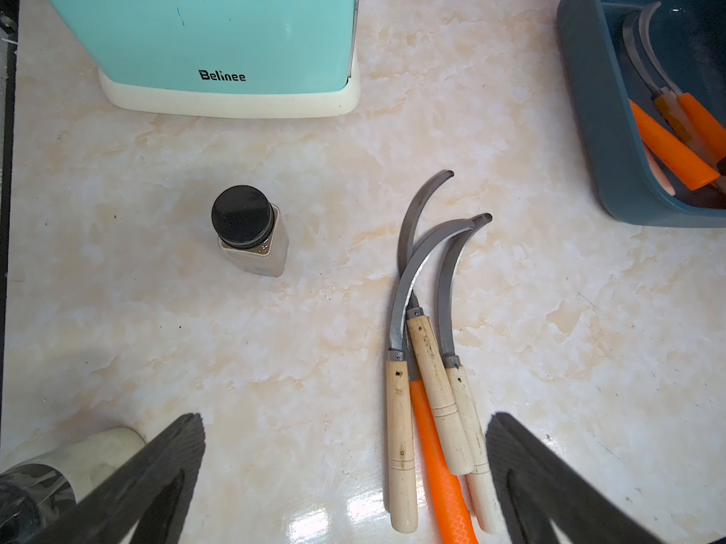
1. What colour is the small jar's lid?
Black
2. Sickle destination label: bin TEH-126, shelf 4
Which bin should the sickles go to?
TEH-126
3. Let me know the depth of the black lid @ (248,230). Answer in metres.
0.208
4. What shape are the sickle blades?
Curved, like a hook
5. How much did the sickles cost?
I can't tell their price from the photo.
